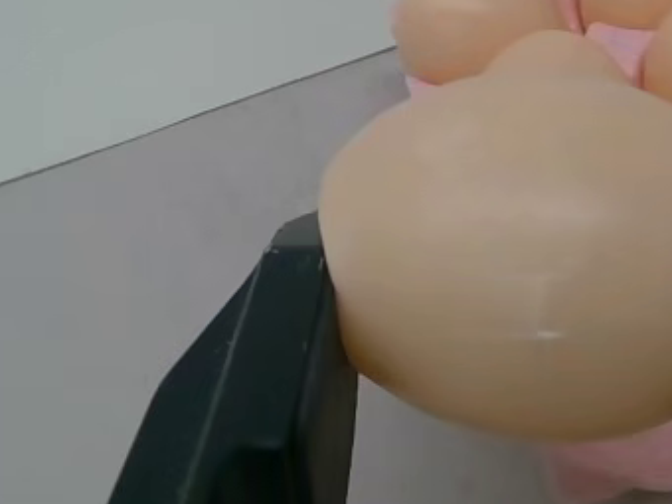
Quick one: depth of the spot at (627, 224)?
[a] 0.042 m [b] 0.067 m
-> [b]
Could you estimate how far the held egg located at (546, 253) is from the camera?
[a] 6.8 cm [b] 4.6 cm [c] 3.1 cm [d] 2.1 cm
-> [a]
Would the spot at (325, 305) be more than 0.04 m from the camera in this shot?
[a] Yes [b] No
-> [a]
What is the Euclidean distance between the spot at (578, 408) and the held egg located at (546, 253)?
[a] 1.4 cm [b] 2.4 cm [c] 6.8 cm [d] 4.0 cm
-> [a]
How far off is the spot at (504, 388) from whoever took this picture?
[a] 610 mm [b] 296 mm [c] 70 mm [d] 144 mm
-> [c]
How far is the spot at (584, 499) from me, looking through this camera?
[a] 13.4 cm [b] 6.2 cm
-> [a]
